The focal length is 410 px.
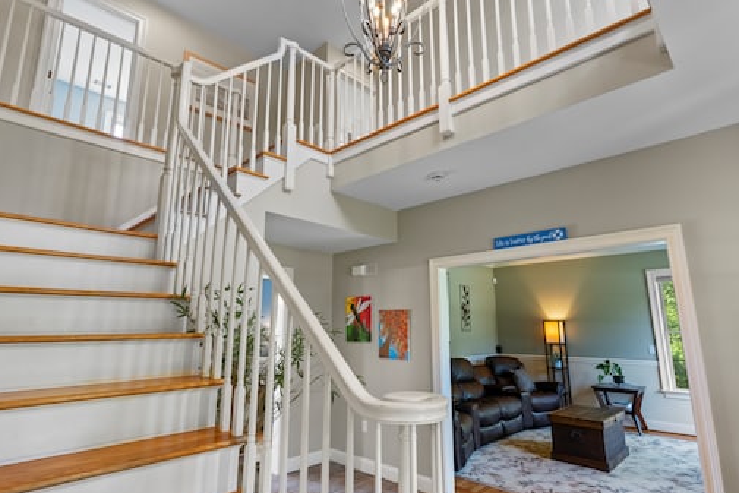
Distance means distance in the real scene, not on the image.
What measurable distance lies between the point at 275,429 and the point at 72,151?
10.8 ft

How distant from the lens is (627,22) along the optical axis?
212 centimetres

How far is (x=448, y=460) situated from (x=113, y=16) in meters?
5.89

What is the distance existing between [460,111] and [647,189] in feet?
4.70

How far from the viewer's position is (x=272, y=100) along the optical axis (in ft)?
19.8

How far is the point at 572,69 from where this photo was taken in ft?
7.68

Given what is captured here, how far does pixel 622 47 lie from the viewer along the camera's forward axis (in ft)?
7.07

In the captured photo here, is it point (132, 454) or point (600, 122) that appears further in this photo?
point (600, 122)

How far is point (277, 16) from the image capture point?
5126mm

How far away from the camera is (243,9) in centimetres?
504

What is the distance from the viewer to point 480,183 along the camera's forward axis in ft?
11.8

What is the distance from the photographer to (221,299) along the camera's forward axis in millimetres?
1867

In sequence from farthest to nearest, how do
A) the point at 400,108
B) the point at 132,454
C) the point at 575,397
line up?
1. the point at 575,397
2. the point at 400,108
3. the point at 132,454

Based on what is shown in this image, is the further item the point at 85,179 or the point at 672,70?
the point at 85,179

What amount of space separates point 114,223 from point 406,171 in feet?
9.11

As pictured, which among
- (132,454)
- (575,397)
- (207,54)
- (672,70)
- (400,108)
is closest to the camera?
(132,454)

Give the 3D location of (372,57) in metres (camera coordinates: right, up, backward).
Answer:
(0.02, 1.07, -2.30)

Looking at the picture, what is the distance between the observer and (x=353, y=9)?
5.01 metres

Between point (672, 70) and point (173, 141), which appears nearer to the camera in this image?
point (672, 70)

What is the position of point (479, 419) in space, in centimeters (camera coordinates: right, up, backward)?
(132, -208, -494)

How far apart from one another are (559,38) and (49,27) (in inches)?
193

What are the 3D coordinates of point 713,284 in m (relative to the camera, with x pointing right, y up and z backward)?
(2.14, -0.24, -2.55)

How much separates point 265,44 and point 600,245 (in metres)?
4.95
